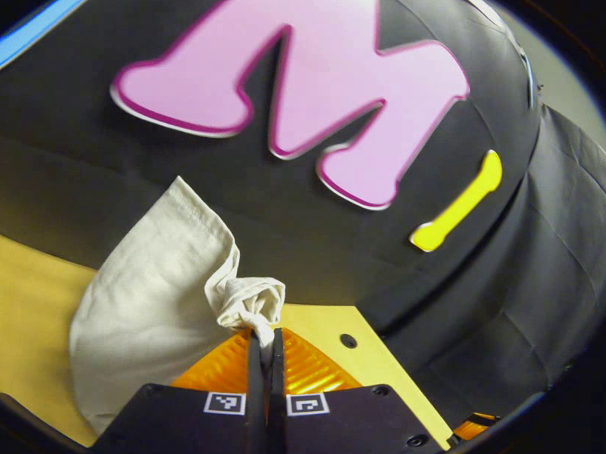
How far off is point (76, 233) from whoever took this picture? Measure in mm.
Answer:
198 mm
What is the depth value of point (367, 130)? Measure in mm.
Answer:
232 mm
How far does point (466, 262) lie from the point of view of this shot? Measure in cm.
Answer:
72.6 cm
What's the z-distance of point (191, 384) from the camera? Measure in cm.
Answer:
6.6 cm
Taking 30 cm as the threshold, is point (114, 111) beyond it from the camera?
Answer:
no
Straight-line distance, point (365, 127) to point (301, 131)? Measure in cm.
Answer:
7.2 cm
